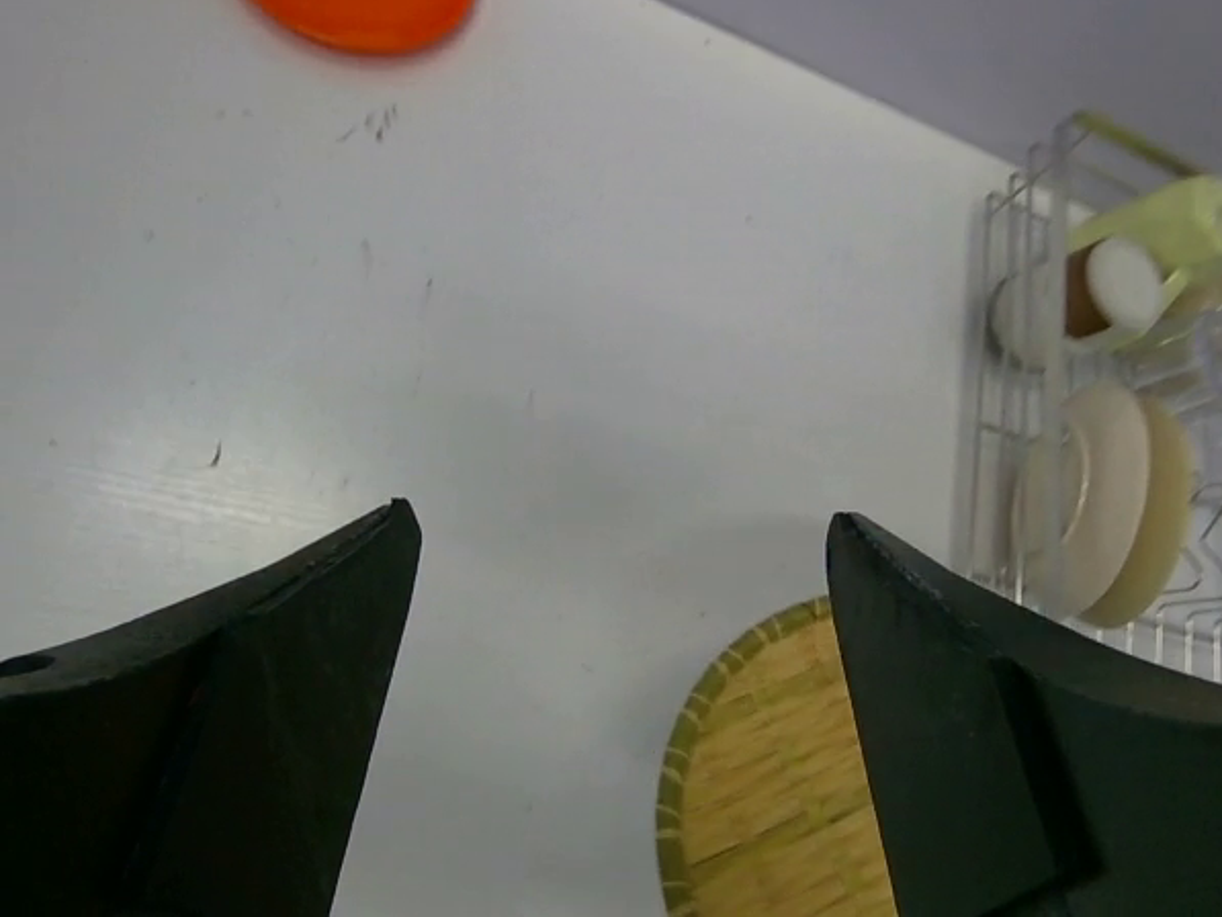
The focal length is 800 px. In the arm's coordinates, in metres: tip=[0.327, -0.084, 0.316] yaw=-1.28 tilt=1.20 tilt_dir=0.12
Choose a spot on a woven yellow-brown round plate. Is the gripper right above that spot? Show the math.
Woven yellow-brown round plate: pixel (766, 825)
Where the gripper would land: (411, 612)
Gap right in the image: about 0.101 m
Gap up in the image: about -0.077 m
Image right, in the arm's axes = (cos(yaw), sin(yaw)) = (cos(-1.28), sin(-1.28)) = (0.287, -0.958)
Image up, in the arm's axes = (-sin(yaw), cos(yaw)) = (0.958, 0.287)
Move = gap right * image right + gap up * image up = 0.101 * (0.287, -0.958) + (-0.077) * (0.958, 0.287) = (-0.045, -0.119) m
New position = tip + move = (0.327, -0.084) + (-0.045, -0.119) = (0.282, -0.203) m
Distance to move = sqrt((-0.045)^2 + (-0.119)^2) = 0.127 m
Lined up (within 0.02 m)? 0.127 >= 0.02, so no
